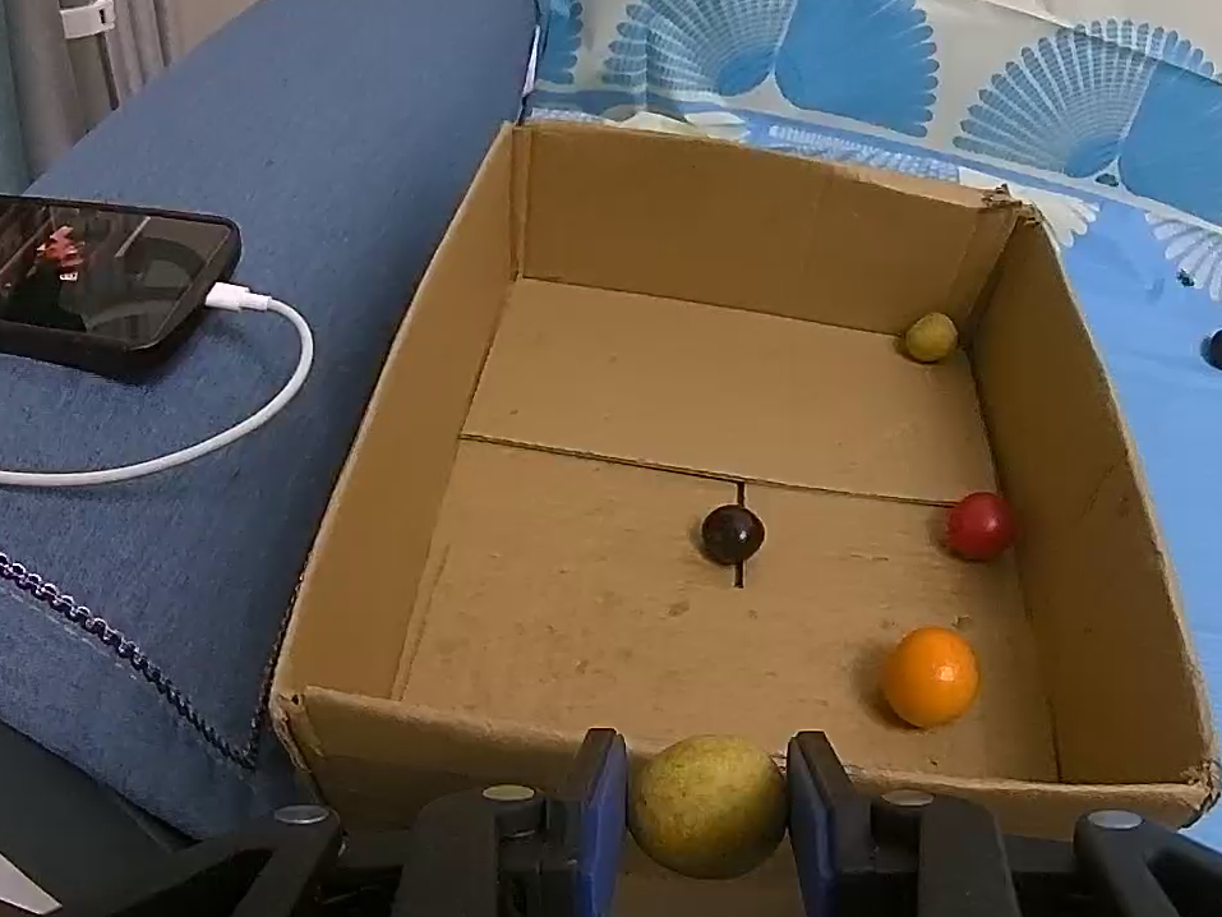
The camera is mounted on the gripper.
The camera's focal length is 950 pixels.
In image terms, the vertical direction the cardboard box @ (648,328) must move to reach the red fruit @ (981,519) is down.
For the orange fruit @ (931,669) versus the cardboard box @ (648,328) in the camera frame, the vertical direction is down.
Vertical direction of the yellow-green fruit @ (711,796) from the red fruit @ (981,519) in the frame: down
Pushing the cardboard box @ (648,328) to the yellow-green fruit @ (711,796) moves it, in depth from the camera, closer
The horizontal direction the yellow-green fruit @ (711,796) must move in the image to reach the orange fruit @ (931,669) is right.
